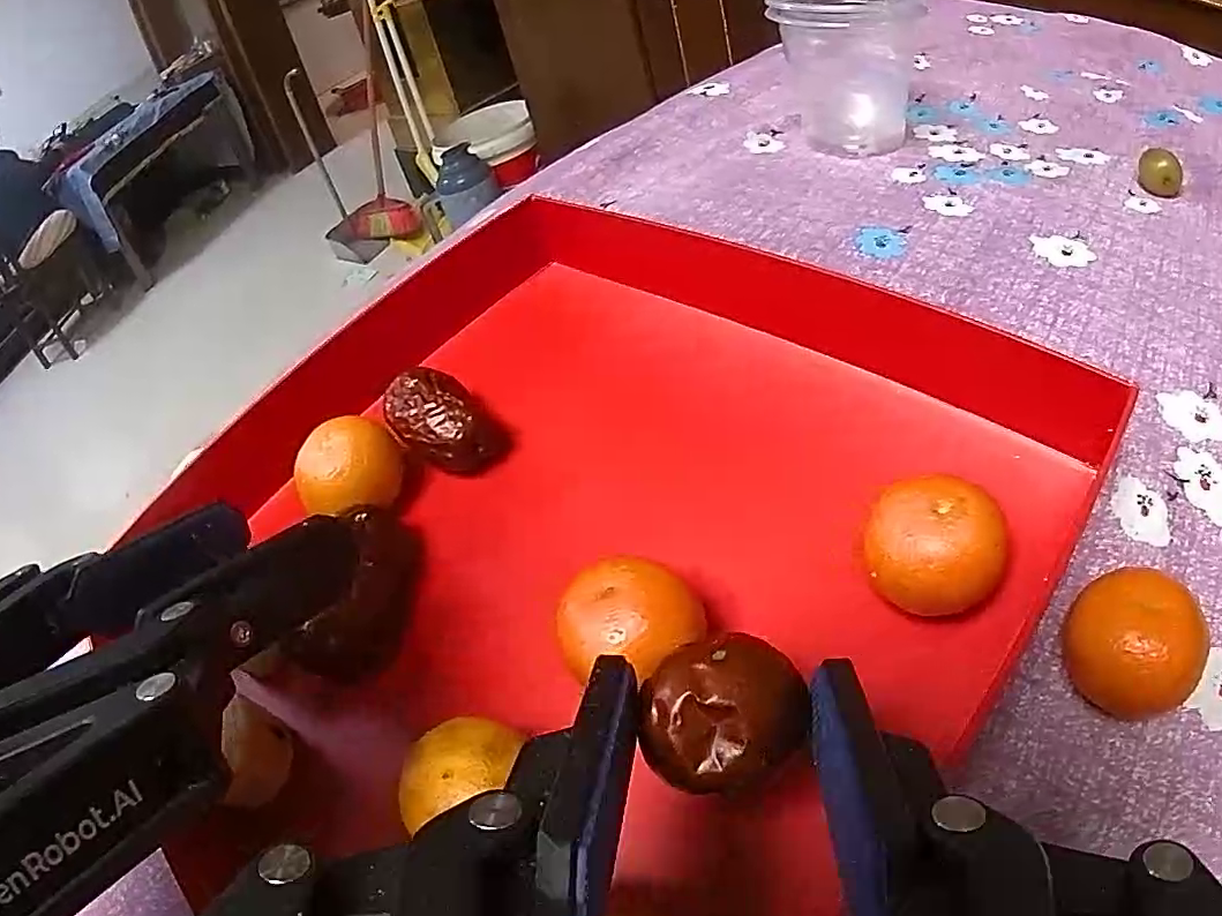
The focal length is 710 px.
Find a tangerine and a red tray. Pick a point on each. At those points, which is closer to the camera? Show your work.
Tangerine: pixel (627, 605), depth ≈ 14.3 cm
Red tray: pixel (711, 407), depth ≈ 21.3 cm
Depths: 14.3 < 21.3
Closer: tangerine
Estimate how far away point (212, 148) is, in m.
2.733
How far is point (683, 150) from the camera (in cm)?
33.2
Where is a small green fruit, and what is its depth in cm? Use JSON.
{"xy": [1160, 173], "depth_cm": 25.9}
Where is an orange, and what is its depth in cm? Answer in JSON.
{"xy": [1133, 636], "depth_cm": 12.3}
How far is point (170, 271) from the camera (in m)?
2.434
